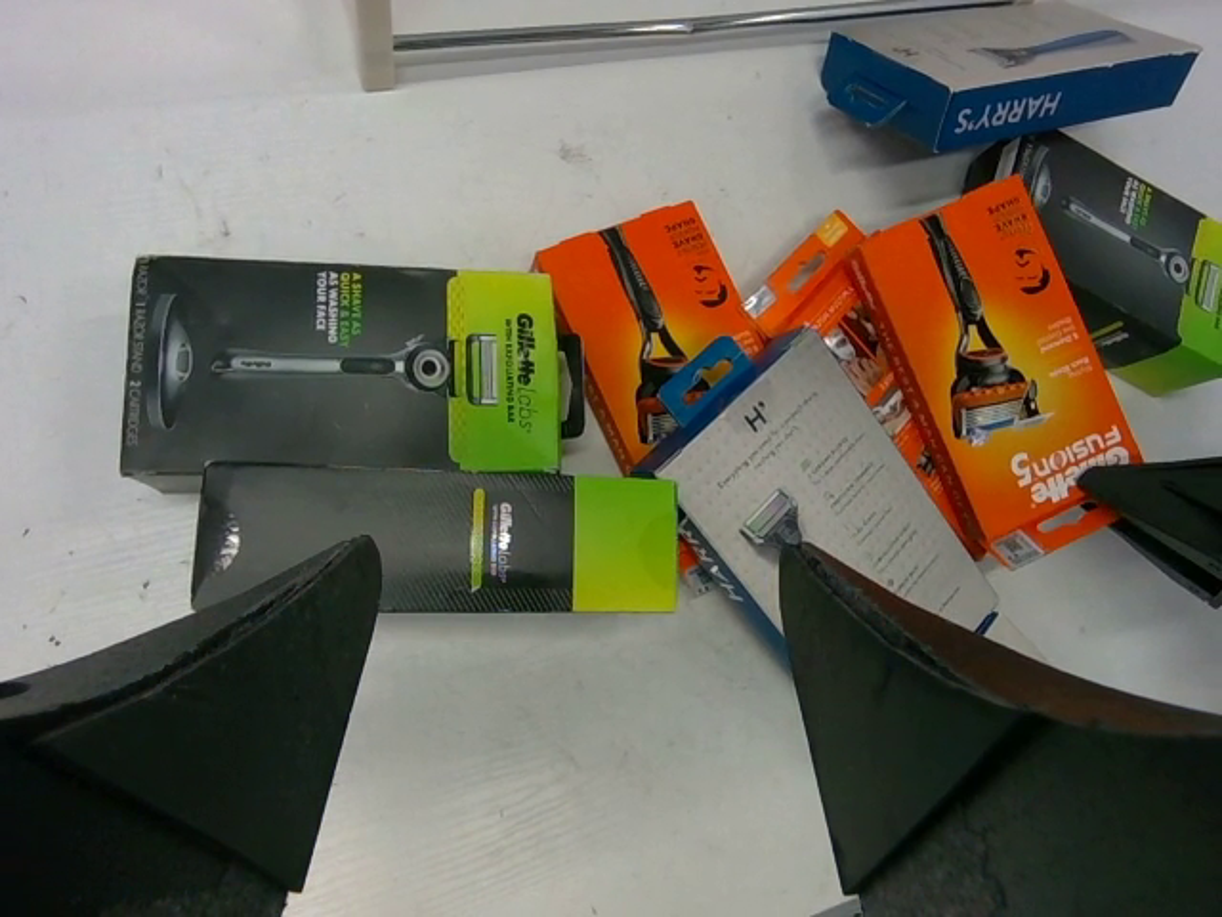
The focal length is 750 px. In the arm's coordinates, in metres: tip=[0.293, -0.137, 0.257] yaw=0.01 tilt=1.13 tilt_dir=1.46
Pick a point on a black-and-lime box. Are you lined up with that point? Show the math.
Black-and-lime box: pixel (260, 362)
Where the gripper would land if lowered straight down: (505, 593)
Error right in the image ≈ -0.105 m
Error up in the image ≈ 0.098 m
Image right, in the arm's axes = (cos(yaw), sin(yaw)) = (cos(0.01), sin(0.01)) = (1.000, 0.010)
Image up, in the arm's axes = (-sin(yaw), cos(yaw)) = (-0.010, 1.000)
Move = error right × image right + error up × image up = -0.105 × (1.000, 0.010) + 0.098 × (-0.010, 1.000) = (-0.106, 0.097) m
Target = tip + move = (0.293, -0.137) + (-0.106, 0.097) = (0.187, -0.040) m
Length of the move = √((-0.106)² + 0.097²) = 0.144 m
Lined up (within 0.02 m)? 0.144 ≥ 0.02, so no
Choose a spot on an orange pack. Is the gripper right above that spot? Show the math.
Orange pack: pixel (1003, 381)
Where the gripper would land if lowered straight down: (505, 593)
Error right in the image ≈ 0.265 m
Error up in the image ≈ 0.121 m
Image right, in the arm's axes = (cos(yaw), sin(yaw)) = (cos(0.01), sin(0.01)) = (1.000, 0.010)
Image up, in the arm's axes = (-sin(yaw), cos(yaw)) = (-0.010, 1.000)
Move = error right × image right + error up × image up = 0.265 × (1.000, 0.010) + 0.121 × (-0.010, 1.000) = (0.264, 0.124) m
Target = tip + move = (0.293, -0.137) + (0.264, 0.124) = (0.557, -0.013) m
Length of the move = √(0.264² + 0.124²) = 0.292 m
Lined up (within 0.02 m)? 0.292 ≥ 0.02, so no
